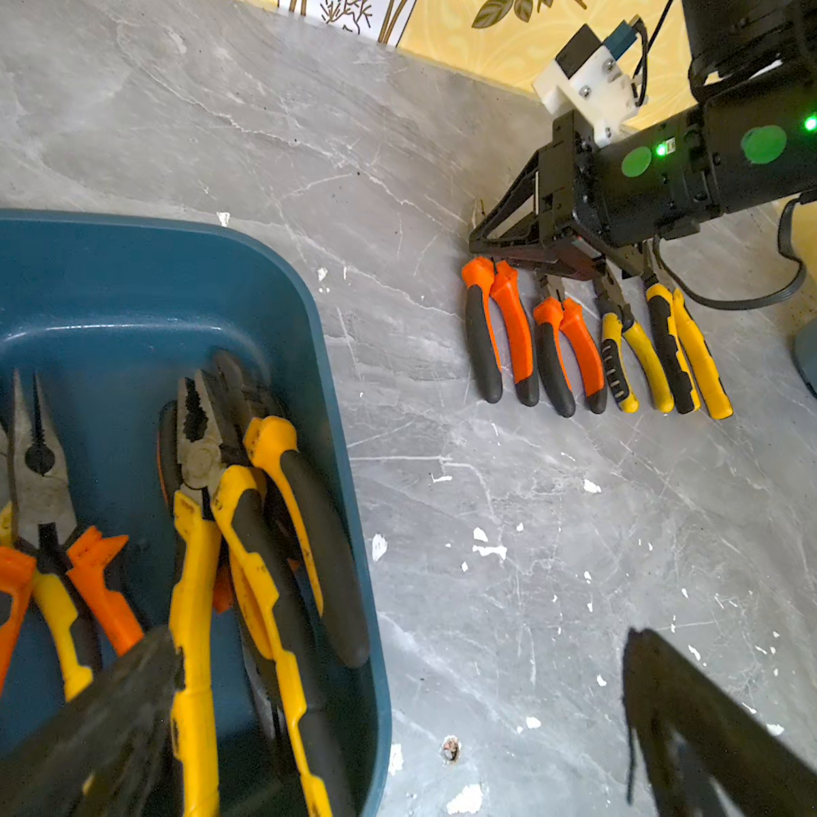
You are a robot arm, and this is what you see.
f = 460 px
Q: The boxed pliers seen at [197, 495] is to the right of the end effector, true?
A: no
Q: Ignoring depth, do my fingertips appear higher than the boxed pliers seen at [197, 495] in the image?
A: no
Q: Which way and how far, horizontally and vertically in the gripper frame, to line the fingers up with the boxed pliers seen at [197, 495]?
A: 3.3 inches left, 1.4 inches down
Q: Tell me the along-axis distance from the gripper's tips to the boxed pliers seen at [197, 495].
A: 3.6 inches
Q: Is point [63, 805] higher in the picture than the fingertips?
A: no
